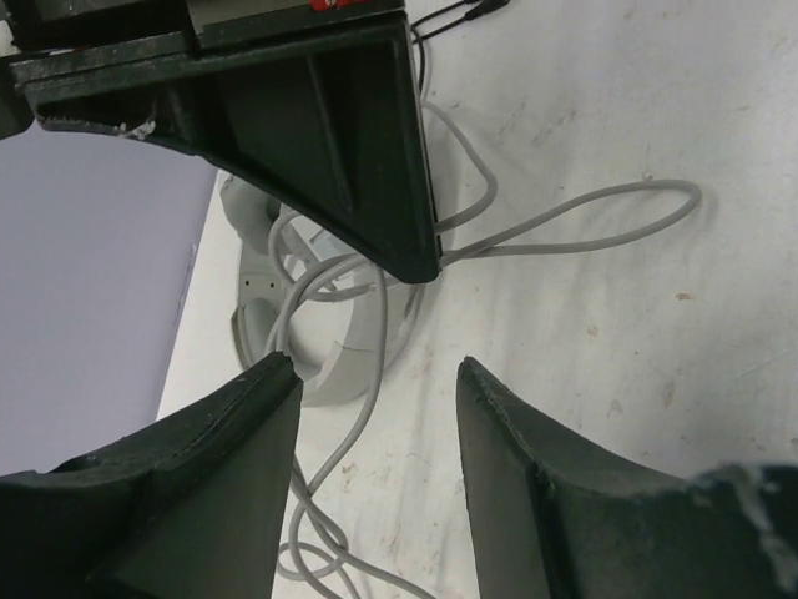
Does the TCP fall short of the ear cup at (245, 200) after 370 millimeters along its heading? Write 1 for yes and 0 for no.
0
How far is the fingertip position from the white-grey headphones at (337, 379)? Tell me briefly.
The white-grey headphones at (337, 379) sits 185 millimeters from the gripper's fingertips.
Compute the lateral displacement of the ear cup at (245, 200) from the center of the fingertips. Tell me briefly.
Taken left-right from the claw, the ear cup at (245, 200) is located 99 millimeters left.
